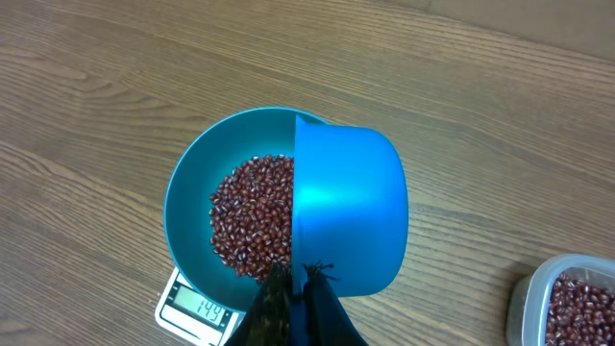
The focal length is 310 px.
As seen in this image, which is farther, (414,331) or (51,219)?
(51,219)

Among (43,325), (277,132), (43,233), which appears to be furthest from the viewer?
(43,233)

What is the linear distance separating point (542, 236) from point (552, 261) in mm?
88

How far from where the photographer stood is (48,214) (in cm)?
35.7

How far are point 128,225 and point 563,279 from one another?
430 mm

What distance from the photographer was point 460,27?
41.4 centimetres

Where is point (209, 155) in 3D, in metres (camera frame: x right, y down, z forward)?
(-0.087, -0.015, 0.285)

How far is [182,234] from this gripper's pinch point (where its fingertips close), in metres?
0.19

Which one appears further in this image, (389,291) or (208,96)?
(208,96)

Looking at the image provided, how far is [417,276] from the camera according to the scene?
31.9 cm

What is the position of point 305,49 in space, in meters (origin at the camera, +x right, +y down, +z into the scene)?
(0.001, -0.163, 0.415)

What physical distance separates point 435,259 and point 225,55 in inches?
14.18

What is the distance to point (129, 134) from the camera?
0.39 meters

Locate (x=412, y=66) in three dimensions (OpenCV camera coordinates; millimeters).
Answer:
(139, -134, 399)

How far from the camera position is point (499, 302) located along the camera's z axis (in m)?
0.31

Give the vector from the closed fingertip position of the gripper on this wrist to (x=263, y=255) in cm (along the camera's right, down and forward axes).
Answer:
(-3.6, 4.0, 18.4)

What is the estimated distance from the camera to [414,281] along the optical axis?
31.8cm

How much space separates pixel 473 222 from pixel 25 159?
0.53 m

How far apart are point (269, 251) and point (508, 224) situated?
25.6cm

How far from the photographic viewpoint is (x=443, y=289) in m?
0.31

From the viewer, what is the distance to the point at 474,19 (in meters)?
0.41

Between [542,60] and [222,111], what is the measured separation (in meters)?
0.41

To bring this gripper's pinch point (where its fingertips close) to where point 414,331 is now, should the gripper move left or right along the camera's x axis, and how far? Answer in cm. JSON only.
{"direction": "right", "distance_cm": 10.8}

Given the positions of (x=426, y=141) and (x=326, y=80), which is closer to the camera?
(x=426, y=141)

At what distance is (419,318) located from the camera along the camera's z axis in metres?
0.31

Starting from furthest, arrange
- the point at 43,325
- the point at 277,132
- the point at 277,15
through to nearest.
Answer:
the point at 277,15
the point at 43,325
the point at 277,132

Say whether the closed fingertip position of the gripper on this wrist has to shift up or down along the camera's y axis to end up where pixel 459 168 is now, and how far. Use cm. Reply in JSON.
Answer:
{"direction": "up", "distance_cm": 3.8}
